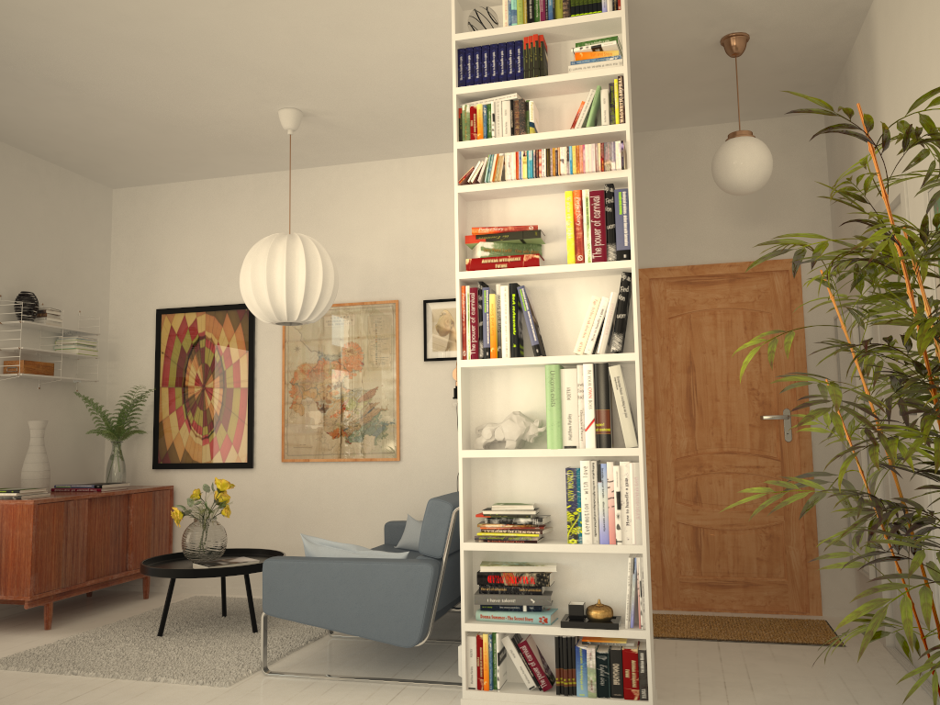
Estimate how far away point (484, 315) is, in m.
3.33
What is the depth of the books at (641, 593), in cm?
307.7
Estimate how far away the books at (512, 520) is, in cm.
322.8
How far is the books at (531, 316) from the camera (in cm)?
329.2
